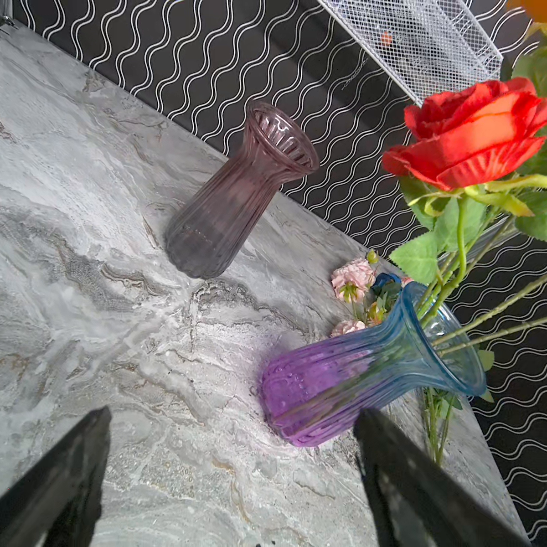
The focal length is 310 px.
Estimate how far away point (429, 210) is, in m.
0.209
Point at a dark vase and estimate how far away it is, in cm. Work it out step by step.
Pixel: (231, 198)
Endpoints: (188, 276), (293, 120)
Apparent size = √((293 − 188)² + (276 − 120)²) = 188 px
Real size ≈ 22.7 cm
Distance = focal length × real size ÷ apparent size = 310 × 22.7 ÷ 188 = 37.4 cm
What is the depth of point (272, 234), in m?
0.619
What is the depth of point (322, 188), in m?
0.761
